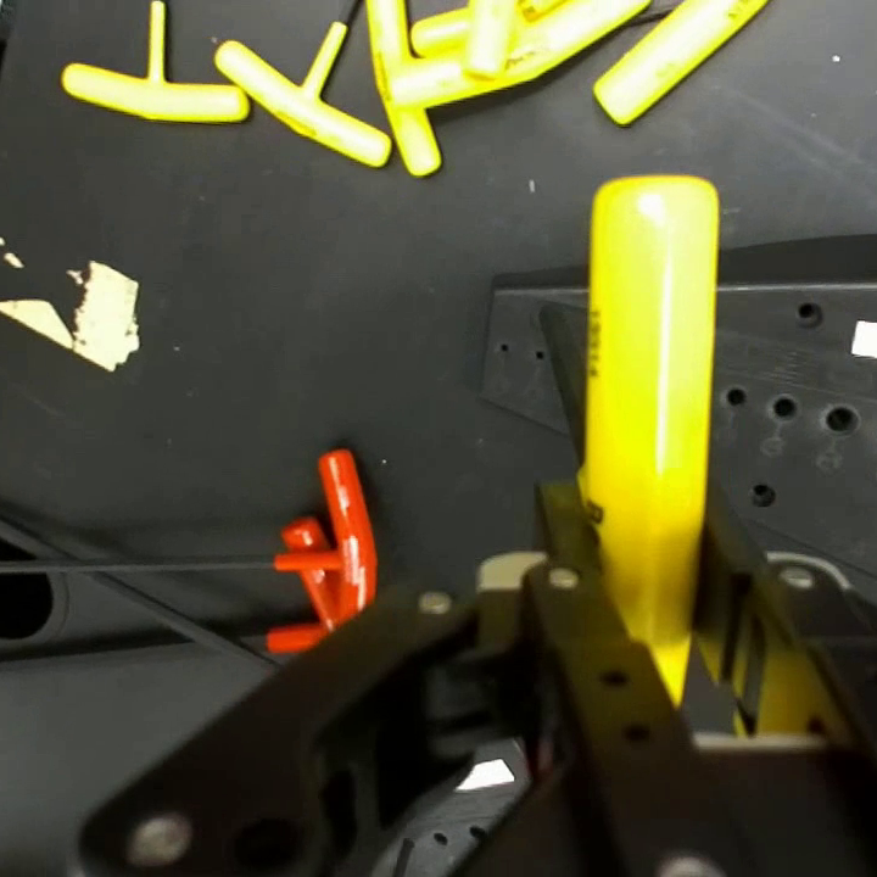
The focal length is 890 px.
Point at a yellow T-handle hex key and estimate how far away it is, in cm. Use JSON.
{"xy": [658, 211], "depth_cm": 13.6}
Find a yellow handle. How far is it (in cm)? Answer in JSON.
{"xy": [626, 81], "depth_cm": 34.1}
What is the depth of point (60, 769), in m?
0.552
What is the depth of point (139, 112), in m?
0.385
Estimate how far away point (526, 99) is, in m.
0.366
